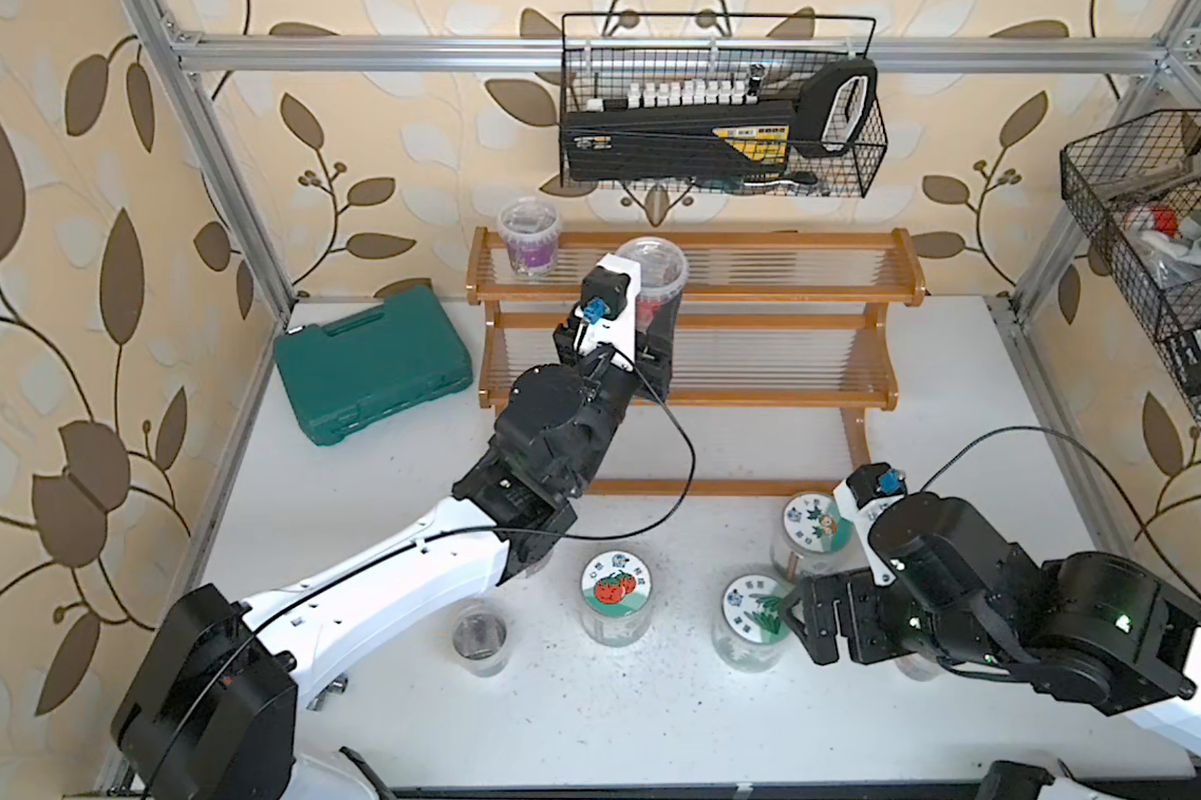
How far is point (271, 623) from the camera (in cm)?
44.1
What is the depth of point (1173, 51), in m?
0.910
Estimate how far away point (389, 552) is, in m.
0.517
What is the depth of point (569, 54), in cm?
91.1
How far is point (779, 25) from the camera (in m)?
0.923
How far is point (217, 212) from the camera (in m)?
1.093
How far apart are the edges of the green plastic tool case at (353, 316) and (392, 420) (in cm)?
18.9
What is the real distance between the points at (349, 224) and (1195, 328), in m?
1.042
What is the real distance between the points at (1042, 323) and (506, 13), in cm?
94.2
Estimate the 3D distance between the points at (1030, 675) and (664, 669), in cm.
46.9
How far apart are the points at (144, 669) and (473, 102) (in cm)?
76.8
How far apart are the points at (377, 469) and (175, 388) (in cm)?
27.0
